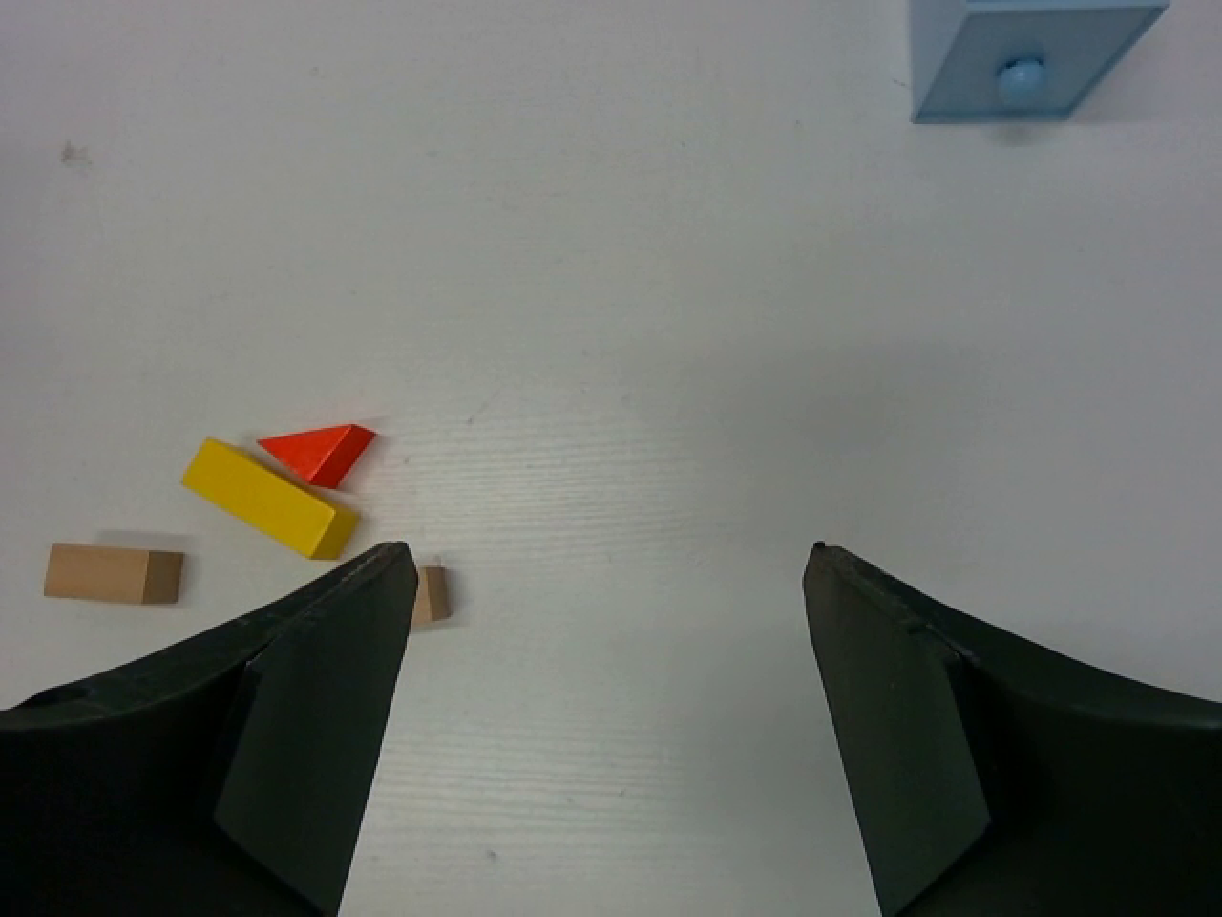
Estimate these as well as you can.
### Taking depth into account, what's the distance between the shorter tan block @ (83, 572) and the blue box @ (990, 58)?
18.0 inches

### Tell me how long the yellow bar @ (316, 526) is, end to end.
3.1 inches

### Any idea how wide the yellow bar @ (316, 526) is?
0.9 inches

